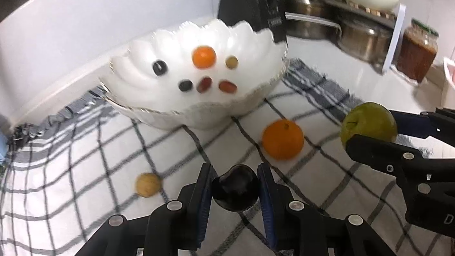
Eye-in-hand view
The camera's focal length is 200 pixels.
Grasp planning: width of the dark plum located at (236, 193)? Tell me briefly. -> Around 29 millimetres, I'd say.
From where this photo was taken, how far away is the small orange fruit located at (204, 56)? Tell me briefly. -> Somewhere near 335 millimetres.
Could you tell me how far apart the checked cloth located at (76, 173) and the small yellow-brown fruit located at (148, 184) really are? Answer in a sentence. -> The distance is about 134 millimetres.
Which is farther from the spot the photo was taken from, the dark plum located at (236, 193) or the checked cloth located at (76, 173)? Answer in a sentence. -> The checked cloth is farther.
